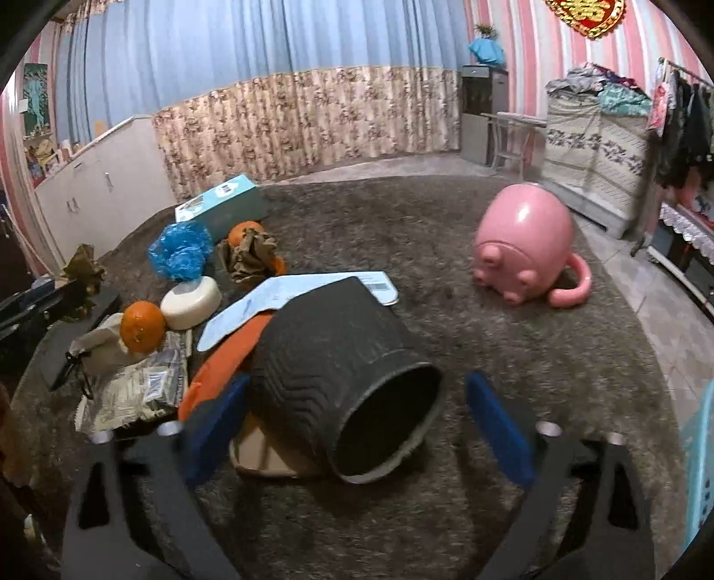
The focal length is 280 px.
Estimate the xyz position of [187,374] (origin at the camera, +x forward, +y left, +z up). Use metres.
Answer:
(0.156, 0.117, -0.056)

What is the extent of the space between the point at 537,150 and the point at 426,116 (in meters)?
1.110

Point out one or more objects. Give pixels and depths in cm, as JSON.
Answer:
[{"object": "tipped-over black bin", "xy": [344, 379], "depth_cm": 8.1}]

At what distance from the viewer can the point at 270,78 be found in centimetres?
158.4

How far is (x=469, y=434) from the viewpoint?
4.73 inches

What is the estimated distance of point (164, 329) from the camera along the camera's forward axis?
0.617 feet

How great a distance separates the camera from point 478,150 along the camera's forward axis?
7.244ft

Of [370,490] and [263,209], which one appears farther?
[263,209]

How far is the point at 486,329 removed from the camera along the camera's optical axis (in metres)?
0.167

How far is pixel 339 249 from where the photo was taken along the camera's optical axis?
0.850 feet

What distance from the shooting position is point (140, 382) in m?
0.143

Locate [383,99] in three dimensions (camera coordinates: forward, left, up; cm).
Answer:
(204.3, -23.2, 174.9)

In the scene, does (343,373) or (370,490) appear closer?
(343,373)

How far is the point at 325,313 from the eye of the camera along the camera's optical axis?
0.110 m

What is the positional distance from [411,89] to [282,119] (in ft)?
4.026

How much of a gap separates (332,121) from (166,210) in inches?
82.76

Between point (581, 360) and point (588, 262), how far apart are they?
13.2 centimetres

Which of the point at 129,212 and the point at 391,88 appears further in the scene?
the point at 391,88
